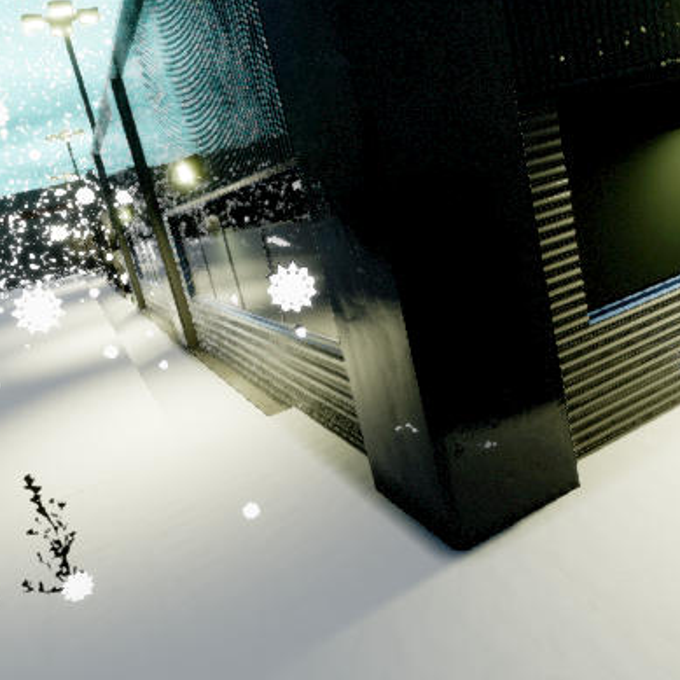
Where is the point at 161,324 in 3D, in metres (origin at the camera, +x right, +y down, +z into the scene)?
(-4.60, -0.45, 14.04)

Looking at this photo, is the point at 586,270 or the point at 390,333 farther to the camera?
the point at 586,270

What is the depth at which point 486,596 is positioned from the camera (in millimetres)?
2962

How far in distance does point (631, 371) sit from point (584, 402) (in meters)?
0.48

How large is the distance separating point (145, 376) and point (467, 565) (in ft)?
24.4

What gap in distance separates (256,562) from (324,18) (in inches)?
125

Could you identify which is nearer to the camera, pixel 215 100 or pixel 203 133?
pixel 215 100

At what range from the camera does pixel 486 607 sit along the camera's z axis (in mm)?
2896

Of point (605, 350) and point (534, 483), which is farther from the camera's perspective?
point (605, 350)

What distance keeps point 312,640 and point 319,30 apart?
10.2 ft

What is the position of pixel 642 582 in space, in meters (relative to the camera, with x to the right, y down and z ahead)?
(1.43, 1.15, 2.86)

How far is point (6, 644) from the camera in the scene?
3.39 m

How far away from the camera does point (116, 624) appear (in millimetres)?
3346

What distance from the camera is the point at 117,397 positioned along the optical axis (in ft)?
26.4

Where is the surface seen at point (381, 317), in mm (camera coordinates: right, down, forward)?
(227, -142, 3198)

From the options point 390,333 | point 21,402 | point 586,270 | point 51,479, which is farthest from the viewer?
point 21,402

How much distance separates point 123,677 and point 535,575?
2.19m

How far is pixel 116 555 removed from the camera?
13.3 feet

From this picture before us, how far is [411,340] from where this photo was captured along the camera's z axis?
3.01 meters

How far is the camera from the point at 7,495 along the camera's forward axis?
5.52 meters

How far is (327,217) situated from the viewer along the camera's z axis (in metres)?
3.39

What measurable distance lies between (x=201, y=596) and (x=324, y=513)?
986mm

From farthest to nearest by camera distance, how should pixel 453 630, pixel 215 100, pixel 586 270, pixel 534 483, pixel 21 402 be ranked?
pixel 21 402 > pixel 215 100 > pixel 586 270 > pixel 534 483 > pixel 453 630
